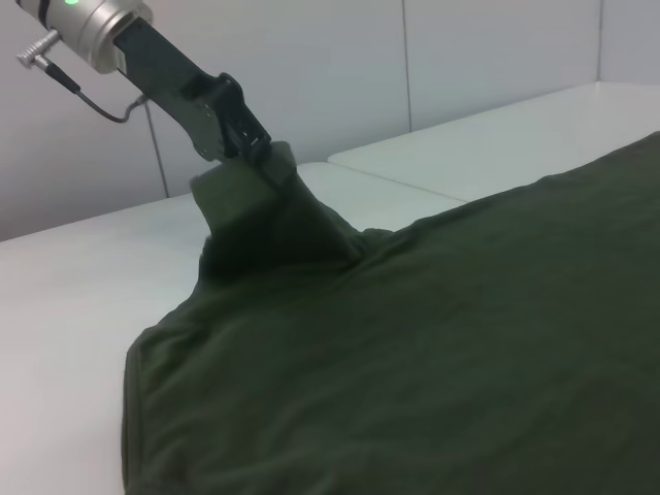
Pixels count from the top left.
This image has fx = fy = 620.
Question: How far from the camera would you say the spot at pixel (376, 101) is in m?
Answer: The depth is 0.929 m.

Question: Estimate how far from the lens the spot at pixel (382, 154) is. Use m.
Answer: It's about 0.853 m away.

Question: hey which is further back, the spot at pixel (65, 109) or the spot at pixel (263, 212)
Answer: That would be the spot at pixel (65, 109).

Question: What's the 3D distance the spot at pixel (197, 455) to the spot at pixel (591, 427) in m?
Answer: Roughly 0.193 m in a straight line.

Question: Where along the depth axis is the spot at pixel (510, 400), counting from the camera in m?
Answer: It's about 0.325 m away.

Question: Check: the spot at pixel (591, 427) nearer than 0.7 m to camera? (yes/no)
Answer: Yes

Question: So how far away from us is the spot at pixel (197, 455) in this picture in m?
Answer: Close to 0.315 m.

